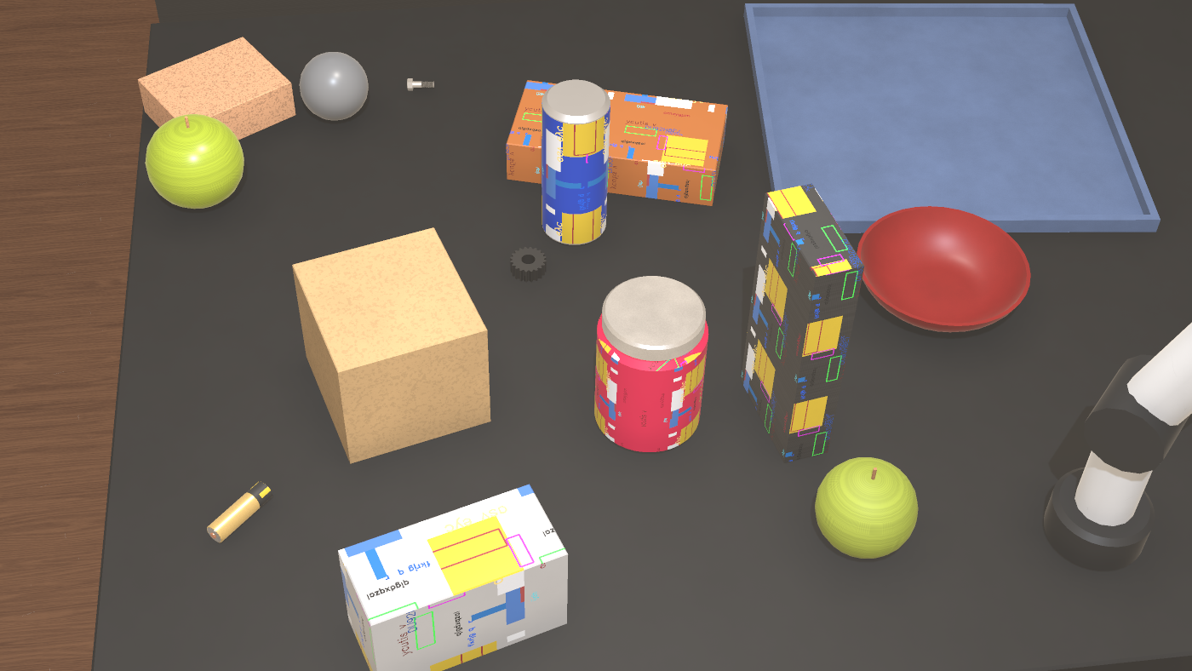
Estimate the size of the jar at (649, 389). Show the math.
Actual span ≈ 12.8 cm
Edges: (647, 452), (654, 275)
Apparent span = √((654 − 647)² + (452 − 275)²) = 177 px
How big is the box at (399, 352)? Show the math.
Actual span ≈ 14.7 cm
Edges: (367, 245), (426, 440)
Apparent span = √((426 − 367)² + (440 − 245)²) = 204 px
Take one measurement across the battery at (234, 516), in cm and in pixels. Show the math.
Actual span ≈ 5.3 cm
Edges: (211, 537), (268, 486)
Apparent span = √((268 − 211)² + (537 − 486)²) = 76 px
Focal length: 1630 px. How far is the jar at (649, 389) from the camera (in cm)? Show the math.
Depth = focal length × actual span / apparent span = 1630 × 12.8 / 177 = 117.9 cm
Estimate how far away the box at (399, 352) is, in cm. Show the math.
Depth = focal length × actual span / apparent span = 1630 × 14.7 / 204 = 117.5 cm
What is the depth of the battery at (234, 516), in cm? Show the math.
Depth = focal length × actual span / apparent span = 1630 × 5.3 / 76 = 113.7 cm
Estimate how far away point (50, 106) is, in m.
2.806
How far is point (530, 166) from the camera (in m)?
1.370
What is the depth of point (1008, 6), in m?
1.555
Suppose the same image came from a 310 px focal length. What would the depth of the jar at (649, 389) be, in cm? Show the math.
Depth = focal length × actual span / apparent span = 310 × 12.8 / 177 = 22.4 cm
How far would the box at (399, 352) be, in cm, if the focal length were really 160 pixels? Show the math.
Depth = focal length × actual span / apparent span = 160 × 14.7 / 204 = 11.5 cm
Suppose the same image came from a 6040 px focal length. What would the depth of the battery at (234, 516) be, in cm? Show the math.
Depth = focal length × actual span / apparent span = 6040 × 5.3 / 76 = 421.2 cm
